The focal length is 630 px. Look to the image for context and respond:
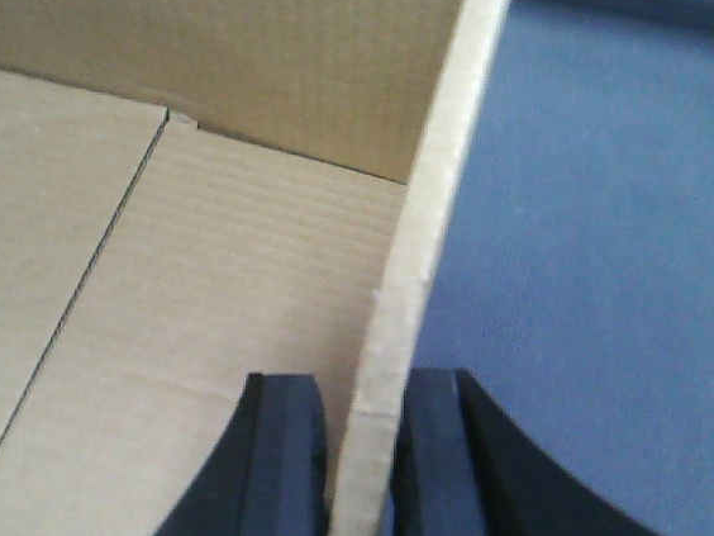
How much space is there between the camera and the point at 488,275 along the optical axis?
1.664 feet

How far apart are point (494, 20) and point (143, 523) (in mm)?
241

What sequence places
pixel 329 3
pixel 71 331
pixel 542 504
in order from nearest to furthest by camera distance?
1. pixel 542 504
2. pixel 329 3
3. pixel 71 331

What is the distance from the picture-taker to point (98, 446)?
0.891ft

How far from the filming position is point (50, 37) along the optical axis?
290 mm

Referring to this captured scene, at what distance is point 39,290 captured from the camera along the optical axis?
29.6cm

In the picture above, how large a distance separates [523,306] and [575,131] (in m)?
0.22

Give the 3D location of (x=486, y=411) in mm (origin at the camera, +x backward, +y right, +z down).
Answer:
(-93, 19, 21)

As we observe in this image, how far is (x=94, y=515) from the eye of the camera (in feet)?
0.86

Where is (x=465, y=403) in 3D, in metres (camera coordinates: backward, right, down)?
(-0.095, 0.016, 0.020)

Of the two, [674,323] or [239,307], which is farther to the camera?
[674,323]

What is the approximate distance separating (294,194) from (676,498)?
0.36 metres

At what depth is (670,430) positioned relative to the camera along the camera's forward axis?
48.5cm

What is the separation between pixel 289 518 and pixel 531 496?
28 millimetres

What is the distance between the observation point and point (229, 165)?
324mm

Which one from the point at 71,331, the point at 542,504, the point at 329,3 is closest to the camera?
the point at 542,504

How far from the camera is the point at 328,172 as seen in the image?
1.069 feet

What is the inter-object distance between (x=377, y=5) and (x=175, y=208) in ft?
0.53

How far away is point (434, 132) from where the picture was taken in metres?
0.10

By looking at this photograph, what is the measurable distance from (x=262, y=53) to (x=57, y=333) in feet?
0.52

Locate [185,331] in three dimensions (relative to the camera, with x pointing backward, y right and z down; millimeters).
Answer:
(-291, -80, 29)

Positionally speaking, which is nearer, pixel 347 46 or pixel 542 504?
pixel 542 504

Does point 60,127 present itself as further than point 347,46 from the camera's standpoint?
Yes
